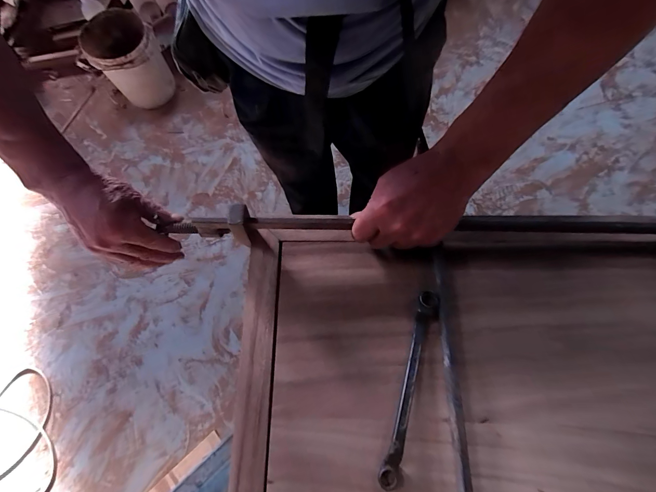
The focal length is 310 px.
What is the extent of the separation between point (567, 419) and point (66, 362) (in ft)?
4.43

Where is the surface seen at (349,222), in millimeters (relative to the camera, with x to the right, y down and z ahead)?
(23, -26, 334)

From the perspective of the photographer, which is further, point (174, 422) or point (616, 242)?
point (174, 422)

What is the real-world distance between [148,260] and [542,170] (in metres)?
1.39

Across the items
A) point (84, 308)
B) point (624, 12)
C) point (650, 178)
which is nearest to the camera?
point (624, 12)

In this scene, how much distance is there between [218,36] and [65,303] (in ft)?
3.68

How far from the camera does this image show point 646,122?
1227 mm

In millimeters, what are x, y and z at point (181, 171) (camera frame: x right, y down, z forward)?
(-591, -300, 1235)

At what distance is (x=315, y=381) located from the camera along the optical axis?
0.33 metres

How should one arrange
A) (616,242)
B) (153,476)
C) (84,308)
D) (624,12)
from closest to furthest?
1. (624,12)
2. (616,242)
3. (153,476)
4. (84,308)

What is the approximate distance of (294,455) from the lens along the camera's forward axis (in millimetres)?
304

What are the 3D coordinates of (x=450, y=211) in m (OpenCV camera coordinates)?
(0.120, -0.033, 0.304)

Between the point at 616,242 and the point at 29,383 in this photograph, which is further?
the point at 29,383

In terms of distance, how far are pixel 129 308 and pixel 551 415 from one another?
1204mm

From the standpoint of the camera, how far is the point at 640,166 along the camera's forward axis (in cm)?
119.8

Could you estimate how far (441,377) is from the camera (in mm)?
327

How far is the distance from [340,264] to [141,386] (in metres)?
0.99

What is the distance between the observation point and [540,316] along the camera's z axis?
0.35 meters

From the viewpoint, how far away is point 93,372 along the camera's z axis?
1000mm

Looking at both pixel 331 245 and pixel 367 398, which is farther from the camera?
pixel 331 245

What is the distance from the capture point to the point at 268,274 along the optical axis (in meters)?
0.37

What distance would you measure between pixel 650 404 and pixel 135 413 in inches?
47.61

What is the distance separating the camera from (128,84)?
4.090 ft
